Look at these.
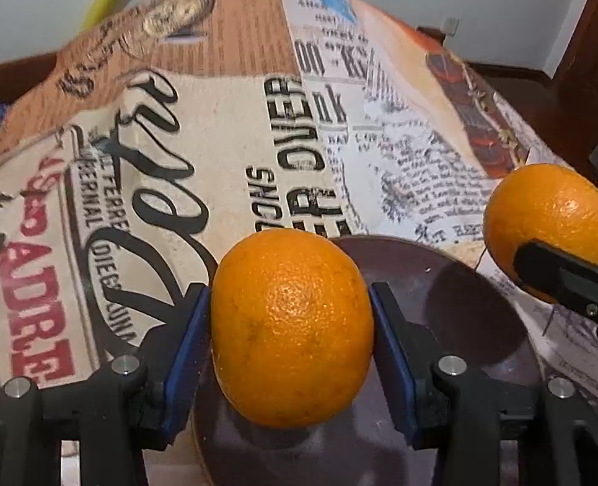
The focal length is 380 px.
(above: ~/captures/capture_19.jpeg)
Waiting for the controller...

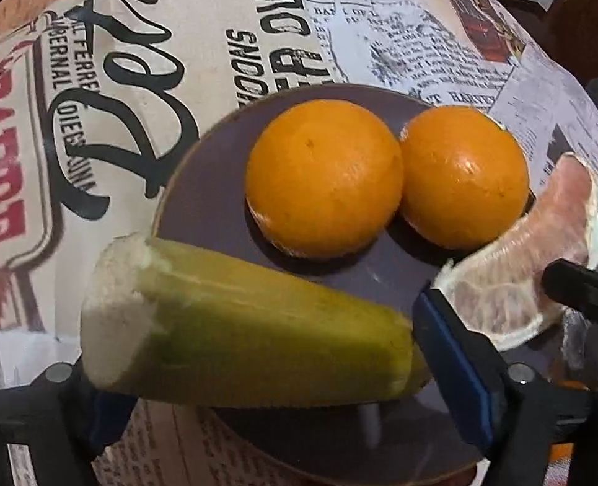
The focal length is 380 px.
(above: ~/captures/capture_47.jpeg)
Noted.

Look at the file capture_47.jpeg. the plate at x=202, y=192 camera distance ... 15.8 centimetres
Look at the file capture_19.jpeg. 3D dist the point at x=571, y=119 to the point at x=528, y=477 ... 228.5 centimetres
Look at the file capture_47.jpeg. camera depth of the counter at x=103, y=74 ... 20.6 centimetres
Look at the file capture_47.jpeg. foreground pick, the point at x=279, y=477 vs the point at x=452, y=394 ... the point at x=452, y=394
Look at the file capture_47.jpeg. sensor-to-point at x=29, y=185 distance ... 15.6 centimetres
